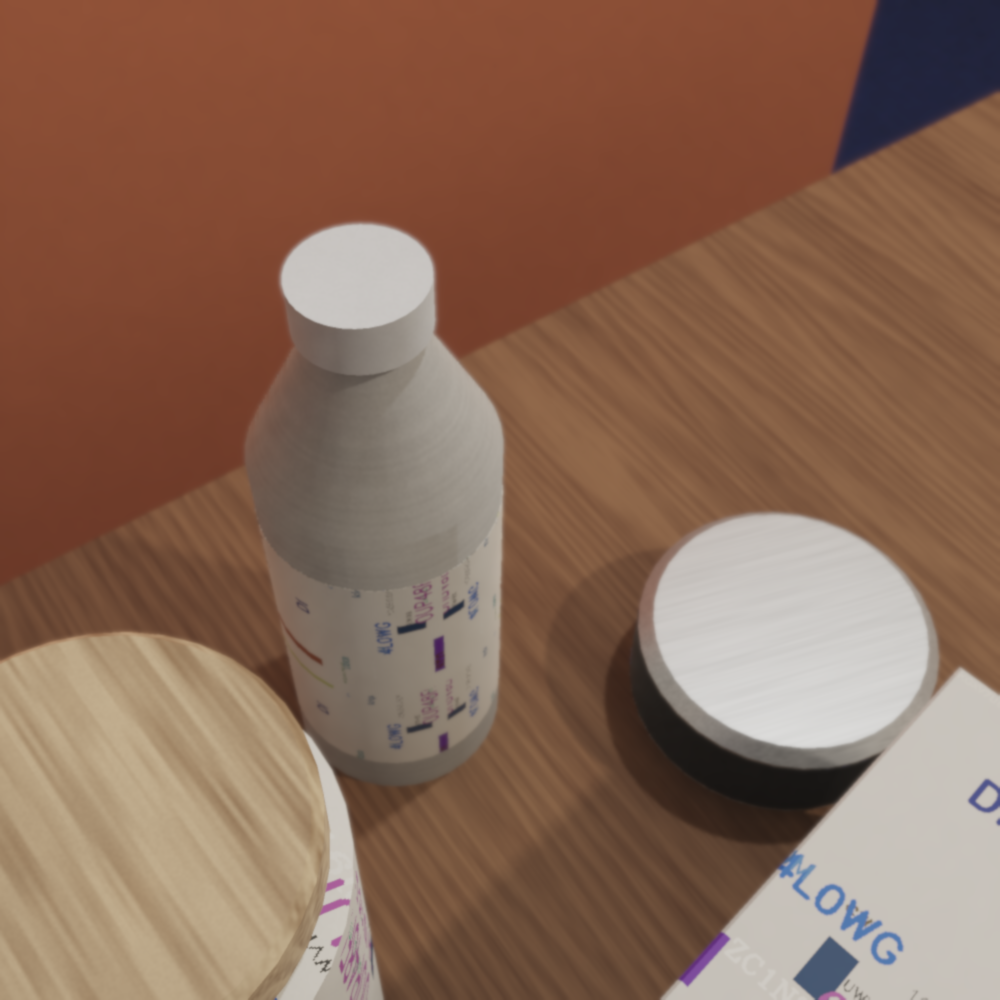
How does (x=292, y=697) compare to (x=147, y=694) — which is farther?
(x=292, y=697)

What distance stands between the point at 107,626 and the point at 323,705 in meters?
0.10

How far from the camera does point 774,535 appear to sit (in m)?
0.39

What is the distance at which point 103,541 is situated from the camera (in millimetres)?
426

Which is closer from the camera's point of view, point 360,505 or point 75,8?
point 360,505

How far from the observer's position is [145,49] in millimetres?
507

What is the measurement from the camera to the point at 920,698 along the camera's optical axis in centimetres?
35.7

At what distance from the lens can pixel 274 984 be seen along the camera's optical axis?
20.7cm

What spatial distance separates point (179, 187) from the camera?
1.841 ft

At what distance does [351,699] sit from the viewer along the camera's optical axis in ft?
1.11

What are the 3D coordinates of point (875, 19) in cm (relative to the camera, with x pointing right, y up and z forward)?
(64.7, 82.8, 225.0)

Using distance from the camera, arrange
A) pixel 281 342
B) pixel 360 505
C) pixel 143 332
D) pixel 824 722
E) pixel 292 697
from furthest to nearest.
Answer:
pixel 281 342, pixel 143 332, pixel 292 697, pixel 824 722, pixel 360 505

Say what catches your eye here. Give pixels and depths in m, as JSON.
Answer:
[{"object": "bottle", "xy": [380, 513], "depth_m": 0.278}]

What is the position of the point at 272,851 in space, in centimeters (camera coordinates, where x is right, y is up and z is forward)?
(-3.7, -5.7, 21.3)

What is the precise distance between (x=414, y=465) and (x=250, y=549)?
0.16 metres

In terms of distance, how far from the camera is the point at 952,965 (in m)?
0.26

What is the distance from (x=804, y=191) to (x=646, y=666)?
25.9 centimetres

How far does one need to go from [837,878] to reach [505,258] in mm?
509
